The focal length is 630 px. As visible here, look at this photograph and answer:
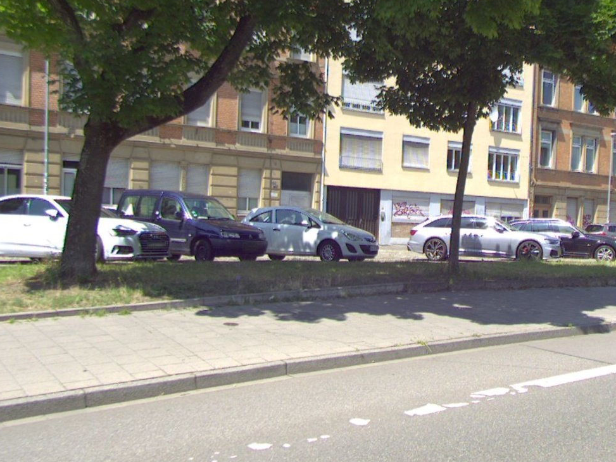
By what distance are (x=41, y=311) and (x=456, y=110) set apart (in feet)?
29.7

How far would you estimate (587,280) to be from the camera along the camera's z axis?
45.1 feet

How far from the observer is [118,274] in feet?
33.2

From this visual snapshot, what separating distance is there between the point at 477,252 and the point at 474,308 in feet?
30.7

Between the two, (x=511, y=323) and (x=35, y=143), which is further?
(x=35, y=143)

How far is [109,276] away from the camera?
1005 centimetres

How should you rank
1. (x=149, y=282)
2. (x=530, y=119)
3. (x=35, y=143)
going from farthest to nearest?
(x=530, y=119) > (x=35, y=143) > (x=149, y=282)

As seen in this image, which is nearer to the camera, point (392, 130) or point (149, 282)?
point (149, 282)

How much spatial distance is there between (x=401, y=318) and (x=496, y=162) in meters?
31.7

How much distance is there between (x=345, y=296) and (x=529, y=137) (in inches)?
1131

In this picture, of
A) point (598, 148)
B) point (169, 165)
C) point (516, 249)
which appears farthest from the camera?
point (598, 148)

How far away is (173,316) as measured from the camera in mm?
8331

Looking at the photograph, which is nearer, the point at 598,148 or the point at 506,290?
the point at 506,290

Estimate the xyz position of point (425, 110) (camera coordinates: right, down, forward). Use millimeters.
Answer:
(2680, -2631, 14108)

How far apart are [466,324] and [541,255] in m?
9.71

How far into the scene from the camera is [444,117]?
44.7 feet

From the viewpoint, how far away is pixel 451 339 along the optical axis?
7.90 metres

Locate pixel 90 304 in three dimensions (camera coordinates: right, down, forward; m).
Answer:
(-2.81, 0.93, 8.54)

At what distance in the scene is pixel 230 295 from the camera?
379 inches

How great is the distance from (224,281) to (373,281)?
9.02 feet

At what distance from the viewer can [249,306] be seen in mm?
9268

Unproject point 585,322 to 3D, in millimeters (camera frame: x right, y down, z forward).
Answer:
(4326, 1369, 9408)

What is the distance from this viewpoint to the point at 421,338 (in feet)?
25.5
